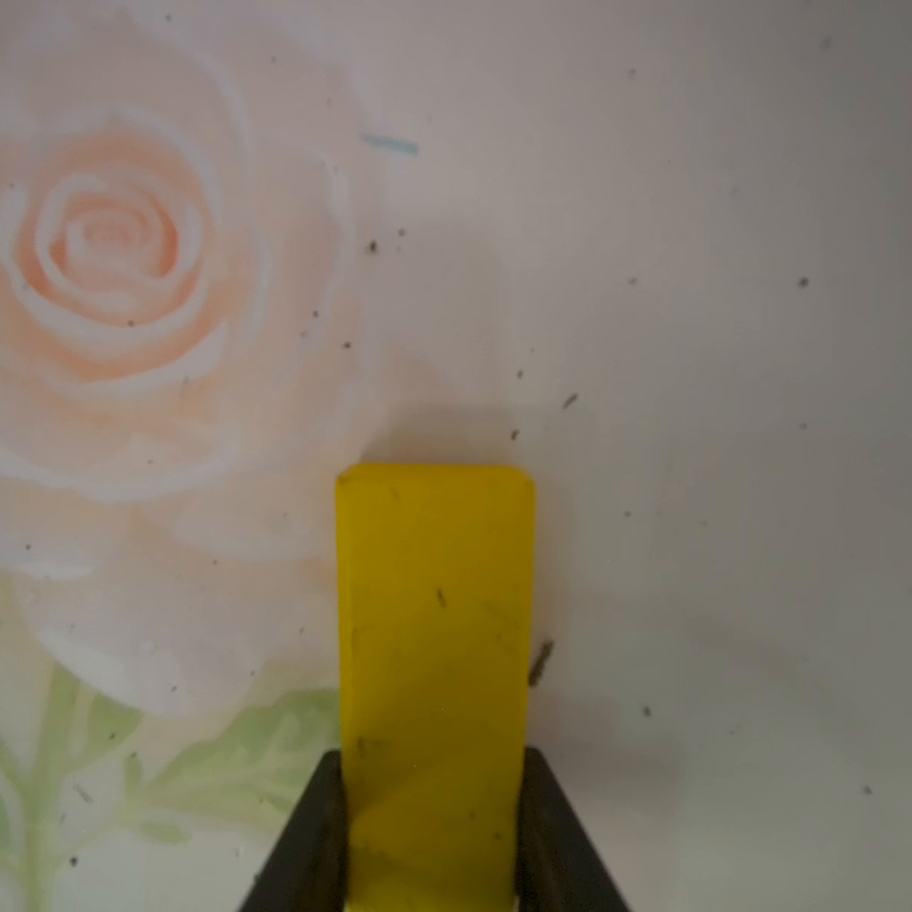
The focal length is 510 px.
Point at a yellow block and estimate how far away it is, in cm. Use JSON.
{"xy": [435, 527], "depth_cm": 8.7}
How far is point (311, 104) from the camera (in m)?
0.083
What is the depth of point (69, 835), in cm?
10.9
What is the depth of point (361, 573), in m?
0.089
